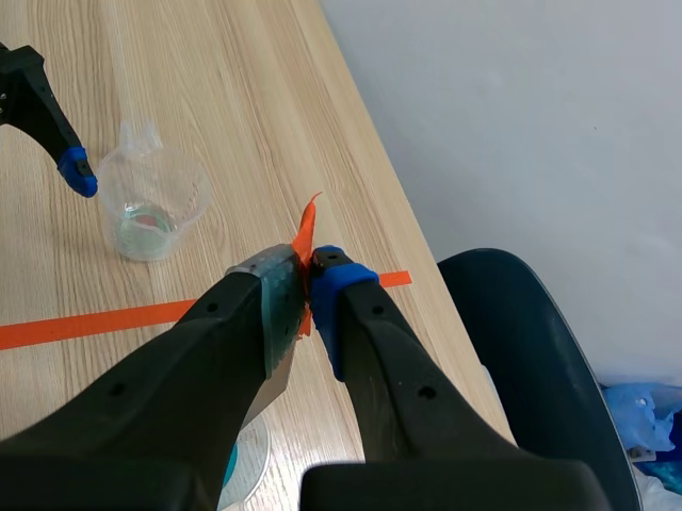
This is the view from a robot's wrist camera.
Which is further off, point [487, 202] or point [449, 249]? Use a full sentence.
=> Ranking point [487, 202] and point [449, 249] by depth, the farther comes out as point [449, 249].
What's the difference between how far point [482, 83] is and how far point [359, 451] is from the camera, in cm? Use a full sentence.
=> Compared with point [359, 451], point [482, 83] is farther from the lens by 47 cm.
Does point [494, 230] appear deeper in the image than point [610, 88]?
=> Yes
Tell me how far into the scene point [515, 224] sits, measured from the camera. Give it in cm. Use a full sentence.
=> The depth of point [515, 224] is 118 cm.
